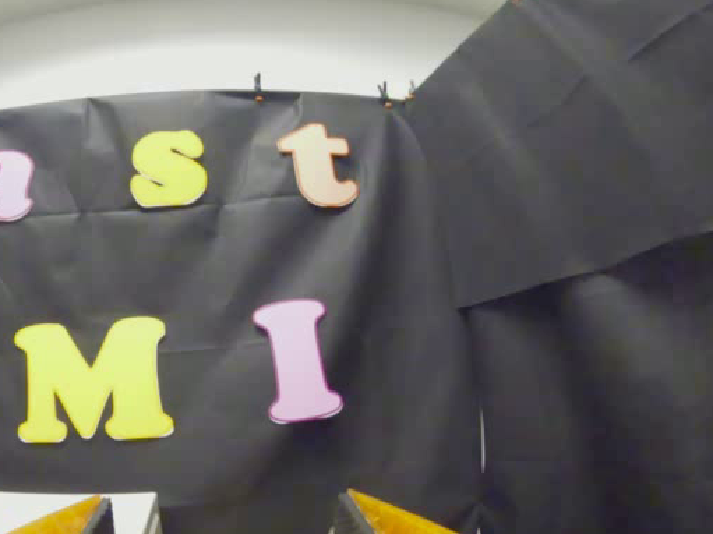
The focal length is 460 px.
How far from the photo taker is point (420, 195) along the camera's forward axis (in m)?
1.222

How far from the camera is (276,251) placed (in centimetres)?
106.3

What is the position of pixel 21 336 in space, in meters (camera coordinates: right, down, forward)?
(-0.749, 0.165, 0.791)

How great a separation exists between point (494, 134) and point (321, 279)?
23.75 inches

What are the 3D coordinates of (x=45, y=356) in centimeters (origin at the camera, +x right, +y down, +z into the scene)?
(-68.7, 21.8, 80.0)

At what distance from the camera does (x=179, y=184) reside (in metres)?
1.053

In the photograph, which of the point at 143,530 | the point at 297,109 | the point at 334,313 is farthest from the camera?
the point at 297,109

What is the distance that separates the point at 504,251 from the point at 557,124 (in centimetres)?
35.5

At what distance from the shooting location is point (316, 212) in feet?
3.729

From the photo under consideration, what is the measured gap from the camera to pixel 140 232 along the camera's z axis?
3.190 feet

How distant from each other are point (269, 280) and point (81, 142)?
2.194 ft

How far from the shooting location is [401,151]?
1.276 meters

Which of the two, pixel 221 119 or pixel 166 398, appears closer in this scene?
pixel 166 398

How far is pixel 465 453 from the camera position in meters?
1.020

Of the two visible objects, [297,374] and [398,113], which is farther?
[398,113]

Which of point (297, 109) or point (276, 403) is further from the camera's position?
point (297, 109)

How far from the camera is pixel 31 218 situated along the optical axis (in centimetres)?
88.3

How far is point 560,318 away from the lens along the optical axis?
0.861m

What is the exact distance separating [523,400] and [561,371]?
0.127m

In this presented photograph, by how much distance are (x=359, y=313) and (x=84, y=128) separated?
925 mm

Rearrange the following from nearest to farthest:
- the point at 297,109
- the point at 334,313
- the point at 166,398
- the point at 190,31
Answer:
the point at 166,398
the point at 334,313
the point at 297,109
the point at 190,31

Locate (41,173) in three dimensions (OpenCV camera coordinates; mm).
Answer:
(-788, -314, 932)

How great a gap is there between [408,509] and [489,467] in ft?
0.762
